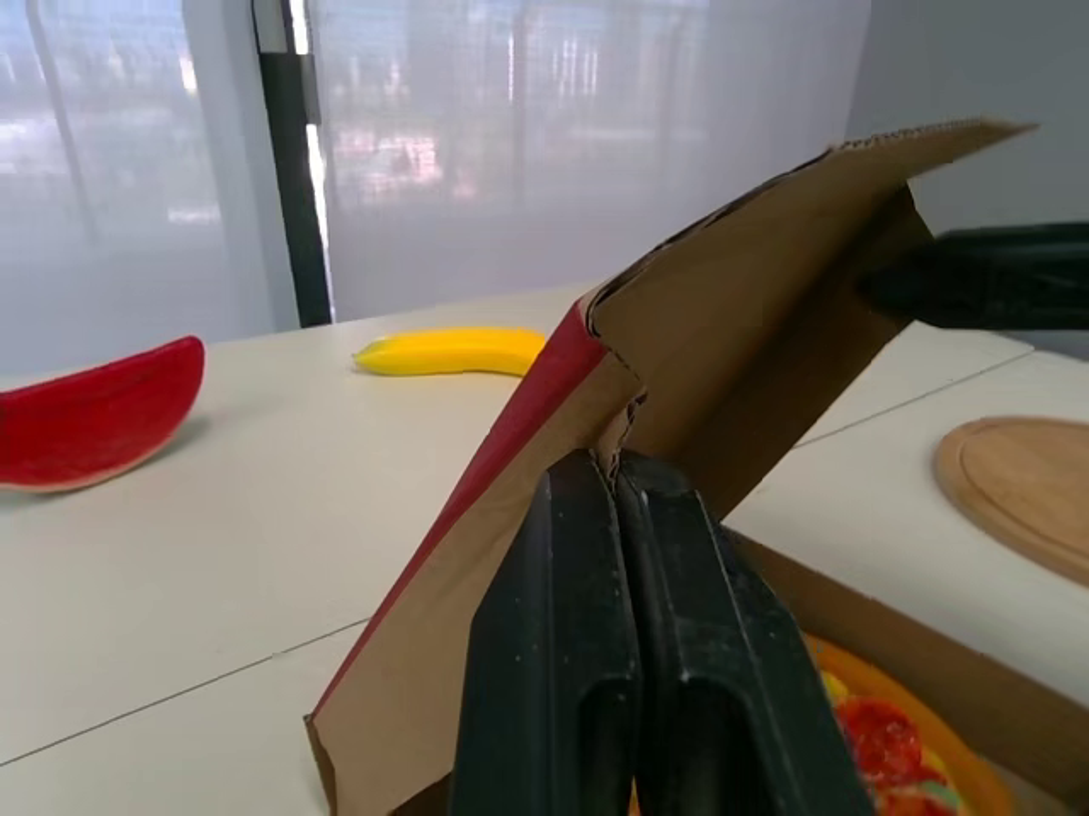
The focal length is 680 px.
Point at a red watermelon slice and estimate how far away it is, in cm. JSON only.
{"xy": [77, 429], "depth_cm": 38.3}
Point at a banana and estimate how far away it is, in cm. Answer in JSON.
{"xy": [436, 349], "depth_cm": 54.5}
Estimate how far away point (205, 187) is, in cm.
71.9
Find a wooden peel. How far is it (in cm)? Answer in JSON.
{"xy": [1011, 471], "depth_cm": 41.5}
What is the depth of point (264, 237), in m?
0.767
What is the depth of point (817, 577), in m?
0.265
